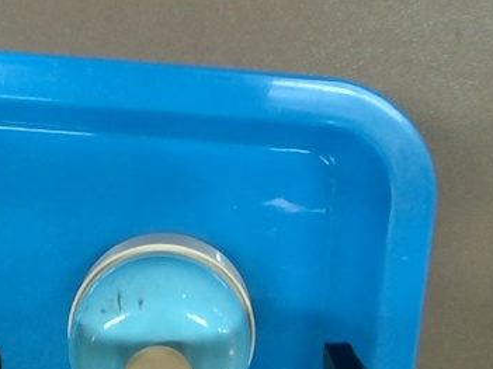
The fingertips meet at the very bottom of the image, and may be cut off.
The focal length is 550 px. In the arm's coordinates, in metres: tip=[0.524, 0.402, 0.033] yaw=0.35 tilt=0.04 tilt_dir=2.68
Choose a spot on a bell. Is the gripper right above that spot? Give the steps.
Bell: pixel (162, 340)
Spot straight below the gripper: (162, 354)
Error right in the image ~ 0.001 m
Error up in the image ~ 0.005 m
Image right, in the arm's axes = (cos(yaw), sin(yaw)) = (cos(0.35), sin(0.35)) = (0.939, 0.343)
Image up, in the arm's axes = (-sin(yaw), cos(yaw)) = (-0.343, 0.939)
Move = error right * image right + error up * image up = 0.001 * (0.939, 0.343) + 0.005 * (-0.343, 0.939) = (-0.001, 0.005) m
Goal = tip + move = (0.524, 0.402) + (-0.001, 0.005) = (0.523, 0.407) m
Distance to move = sqrt((-0.001)**2 + 0.005**2) = 0.005 m
Lined up (within 0.02 m)? 0.005 < 0.02, so yes
